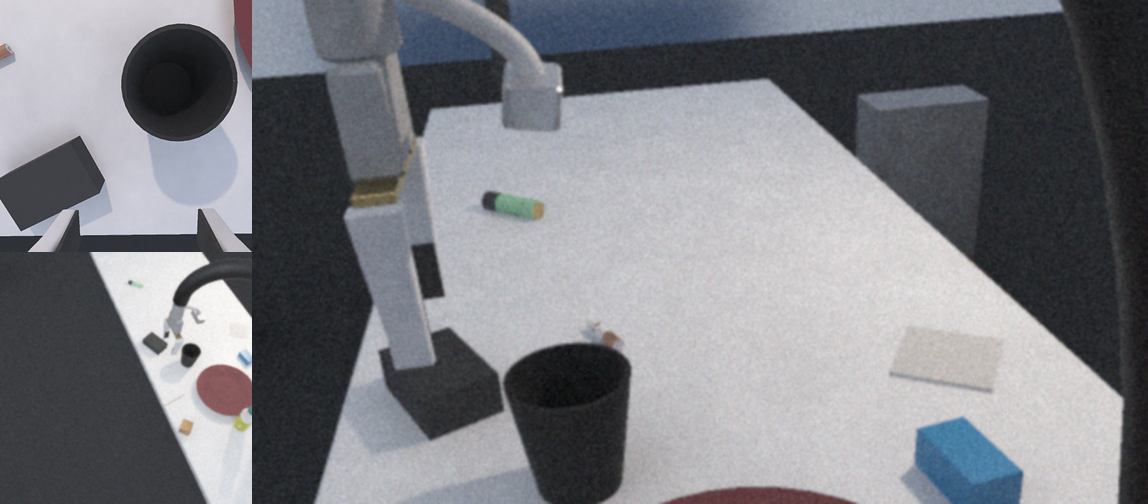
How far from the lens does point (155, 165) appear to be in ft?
0.745

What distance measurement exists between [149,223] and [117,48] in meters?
0.184

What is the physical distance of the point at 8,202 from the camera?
0.211m

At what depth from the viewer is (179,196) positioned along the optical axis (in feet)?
0.756

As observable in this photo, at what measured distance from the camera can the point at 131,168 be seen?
230 mm

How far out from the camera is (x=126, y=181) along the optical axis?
232 mm

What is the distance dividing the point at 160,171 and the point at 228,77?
0.398ft

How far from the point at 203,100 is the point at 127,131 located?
0.267 ft

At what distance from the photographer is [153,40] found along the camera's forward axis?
14.2 cm

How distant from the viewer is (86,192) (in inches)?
8.03

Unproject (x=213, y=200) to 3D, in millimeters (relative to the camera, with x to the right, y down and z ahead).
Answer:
(92, 79, 228)

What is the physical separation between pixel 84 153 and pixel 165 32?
13.2 cm

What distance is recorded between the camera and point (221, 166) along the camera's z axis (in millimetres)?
222

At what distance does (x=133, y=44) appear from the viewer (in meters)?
0.211

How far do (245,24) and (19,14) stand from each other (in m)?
0.205

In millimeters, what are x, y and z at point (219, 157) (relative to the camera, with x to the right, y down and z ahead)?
(95, 32, 221)

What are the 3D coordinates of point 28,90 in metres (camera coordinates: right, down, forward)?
(-0.097, -0.035, 0.225)
